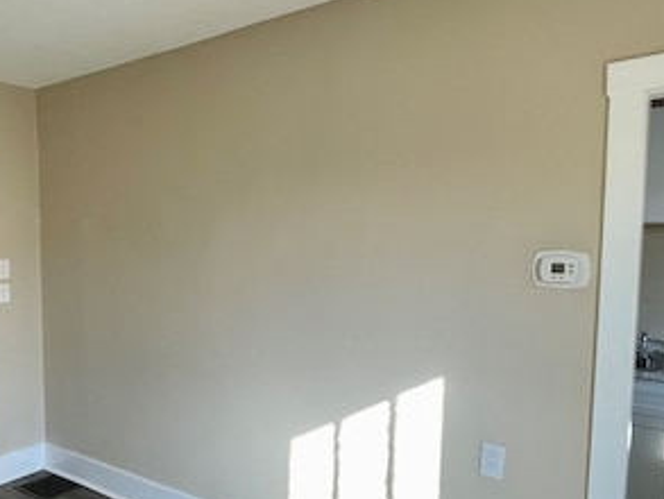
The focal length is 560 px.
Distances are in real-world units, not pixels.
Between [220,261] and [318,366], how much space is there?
747 mm

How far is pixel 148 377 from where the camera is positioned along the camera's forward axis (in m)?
3.10

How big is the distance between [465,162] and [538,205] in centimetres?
31

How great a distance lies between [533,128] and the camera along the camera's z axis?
2.16 meters

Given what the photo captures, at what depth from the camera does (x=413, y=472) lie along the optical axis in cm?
234

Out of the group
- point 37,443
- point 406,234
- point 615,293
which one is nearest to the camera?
point 615,293

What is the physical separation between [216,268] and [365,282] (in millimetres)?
846

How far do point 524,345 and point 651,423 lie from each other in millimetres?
1411

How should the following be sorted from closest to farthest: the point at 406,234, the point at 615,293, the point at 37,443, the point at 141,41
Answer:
the point at 615,293 < the point at 406,234 < the point at 141,41 < the point at 37,443

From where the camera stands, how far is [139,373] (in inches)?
124

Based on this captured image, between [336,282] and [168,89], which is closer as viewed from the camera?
[336,282]

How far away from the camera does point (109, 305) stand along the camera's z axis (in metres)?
3.25

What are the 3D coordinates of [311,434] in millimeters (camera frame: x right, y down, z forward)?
(-121, 872, 2583)

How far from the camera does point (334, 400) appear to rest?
99.3 inches

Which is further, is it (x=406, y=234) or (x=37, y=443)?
(x=37, y=443)

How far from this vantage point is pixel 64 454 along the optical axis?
346 centimetres

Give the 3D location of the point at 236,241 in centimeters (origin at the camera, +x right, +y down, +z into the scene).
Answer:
(-51, -3, 280)

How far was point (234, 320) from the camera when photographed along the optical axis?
281cm

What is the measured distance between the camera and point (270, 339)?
8.84ft

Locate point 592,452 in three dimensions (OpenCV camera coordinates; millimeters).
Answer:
(842, 697, 2031)

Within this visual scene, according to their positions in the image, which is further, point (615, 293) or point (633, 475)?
point (633, 475)

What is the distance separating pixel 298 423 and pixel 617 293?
140cm

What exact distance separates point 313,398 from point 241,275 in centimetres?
70
